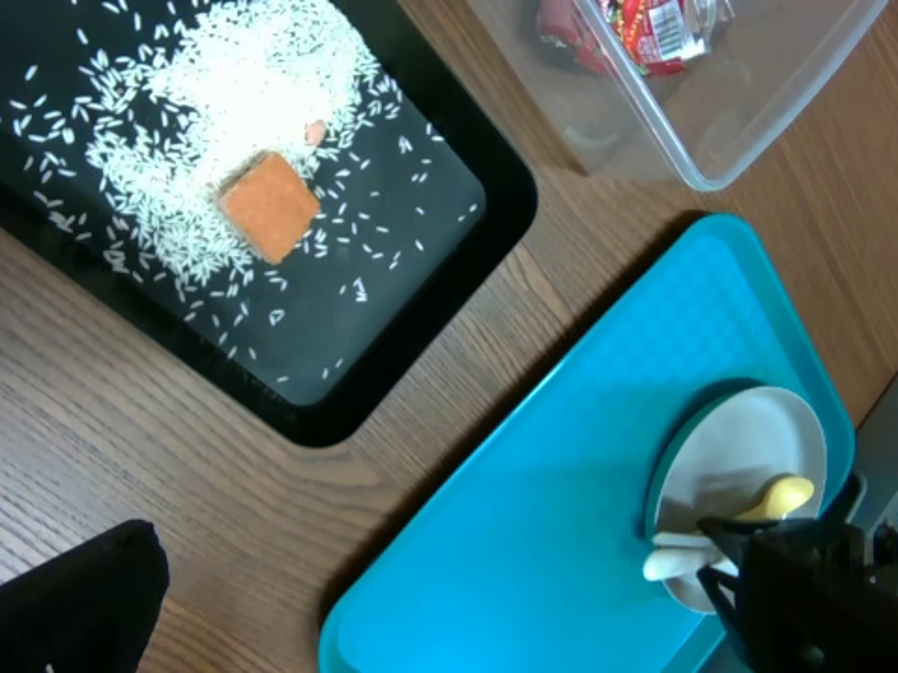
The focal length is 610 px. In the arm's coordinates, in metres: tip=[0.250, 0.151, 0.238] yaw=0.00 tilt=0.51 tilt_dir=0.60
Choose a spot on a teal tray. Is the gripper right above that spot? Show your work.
Teal tray: at (507, 589)
Spot straight below the gripper: (253, 324)
Error right in the image: about 0.158 m
Error up in the image: about -0.193 m
Image right, in the arm's axes = (cos(yaw), sin(yaw)) = (cos(0.00), sin(0.00)) = (1.000, 0.000)
Image up, in the arm's axes = (-sin(yaw), cos(yaw)) = (0.000, 1.000)
Move = error right * image right + error up * image up = 0.158 * (1.000, 0.000) + (-0.193) * (0.000, 1.000) = (0.158, -0.193) m
New position = tip + move = (0.250, 0.151) + (0.158, -0.193) = (0.408, -0.042) m
Distance to move = sqrt(0.158^2 + (-0.193)^2) = 0.249 m
Lined up (within 0.02 m)? 0.249 >= 0.02, so no
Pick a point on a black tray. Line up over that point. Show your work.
Black tray: at (315, 412)
Spot straight below the gripper: (253, 324)
Error right in the image: about 0.030 m
Error up in the image: about -0.050 m
Image right, in the arm's axes = (cos(yaw), sin(yaw)) = (cos(0.00), sin(0.00)) = (1.000, 0.000)
Image up, in the arm's axes = (-sin(yaw), cos(yaw)) = (0.000, 1.000)
Move = error right * image right + error up * image up = 0.030 * (1.000, 0.000) + (-0.050) * (0.000, 1.000) = (0.030, -0.050) m
New position = tip + move = (0.250, 0.151) + (0.030, -0.050) = (0.280, 0.101) m
Distance to move = sqrt(0.030^2 + (-0.050)^2) = 0.058 m
Lined up before moving (within 0.02 m)? 0.058 >= 0.02, so no
